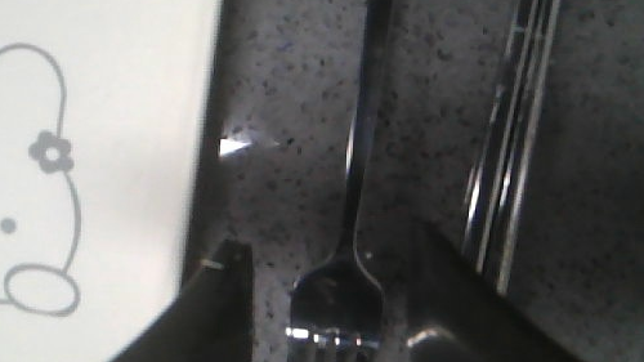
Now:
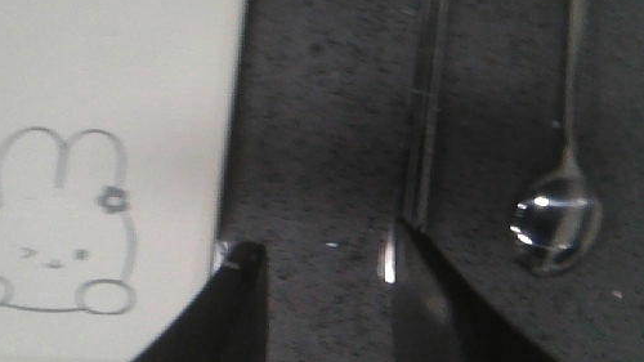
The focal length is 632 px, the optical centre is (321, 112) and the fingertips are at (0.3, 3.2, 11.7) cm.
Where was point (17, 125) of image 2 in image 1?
out of view
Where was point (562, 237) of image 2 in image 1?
out of view
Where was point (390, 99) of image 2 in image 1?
[475, 38]
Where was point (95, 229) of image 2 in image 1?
[27, 193]
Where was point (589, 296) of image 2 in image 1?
out of view
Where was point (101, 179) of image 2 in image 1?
[35, 121]
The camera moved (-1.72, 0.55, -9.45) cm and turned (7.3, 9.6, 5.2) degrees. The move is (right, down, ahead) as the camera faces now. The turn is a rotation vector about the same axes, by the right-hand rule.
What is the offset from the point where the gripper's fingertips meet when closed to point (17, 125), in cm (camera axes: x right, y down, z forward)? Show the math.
Same point in image 1: out of view, so can't triangulate
Depth by eye ≈ 24.8 cm
Right of the camera = (x − centre x) × depth ÷ focal length = (17 − 321) × 24.8 ÷ 632 = -11.9 cm
Down from the camera = (y − centre y) × depth ÷ focal length = (125 − 112) × 24.8 ÷ 632 = 0.5 cm
Offset = (right, down, depth) − fingertips = (-11.9, 0.5, 24.8) − (0.3, 3.2, 11.7) = (-12.2, -2.7, 13.1) cm
Between the fingers? no
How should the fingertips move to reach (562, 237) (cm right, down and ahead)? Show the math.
Same point in image 1: out of view, so can't triangulate
Depth by eye ≈ 26.9 cm
Right of the camera ≈ 10.1 cm
Down from the camera ≈ 5.3 cm
Offset = (right, down, depth) − fingertips = (10.1, 5.3, 26.9) − (0.3, 3.2, 11.7) = (9.8, 2.1, 15.2) cm
Between the fingers? no
